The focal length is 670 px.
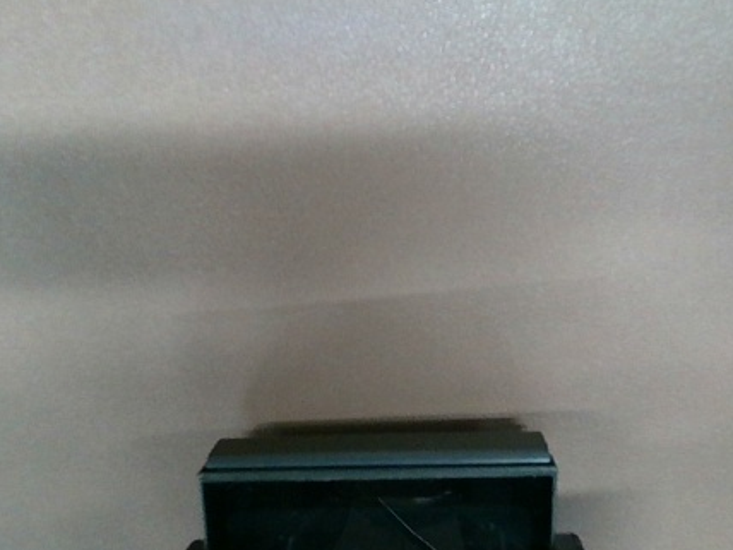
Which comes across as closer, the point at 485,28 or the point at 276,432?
the point at 485,28

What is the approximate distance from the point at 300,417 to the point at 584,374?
64 mm

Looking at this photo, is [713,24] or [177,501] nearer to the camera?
[713,24]

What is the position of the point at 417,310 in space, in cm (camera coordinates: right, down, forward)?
(1.1, 0.8, 14.1)

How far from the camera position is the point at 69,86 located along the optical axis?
132 millimetres

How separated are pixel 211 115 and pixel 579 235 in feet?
0.254

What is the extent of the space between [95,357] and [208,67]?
65mm

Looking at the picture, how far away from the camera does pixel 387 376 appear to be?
0.476 ft

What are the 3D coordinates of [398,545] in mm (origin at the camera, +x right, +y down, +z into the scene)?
(7, 57, 136)

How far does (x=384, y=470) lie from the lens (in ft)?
0.440

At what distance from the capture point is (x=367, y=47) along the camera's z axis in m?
0.129

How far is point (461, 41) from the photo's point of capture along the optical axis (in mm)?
128

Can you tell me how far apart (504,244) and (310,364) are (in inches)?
1.92

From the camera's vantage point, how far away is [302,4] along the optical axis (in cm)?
12.8

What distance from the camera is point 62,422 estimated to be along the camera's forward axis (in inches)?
5.89

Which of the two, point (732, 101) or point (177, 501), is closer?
point (732, 101)

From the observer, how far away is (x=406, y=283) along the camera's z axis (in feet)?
0.459

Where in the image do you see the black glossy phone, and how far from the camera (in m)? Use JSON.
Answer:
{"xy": [374, 504], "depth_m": 0.135}
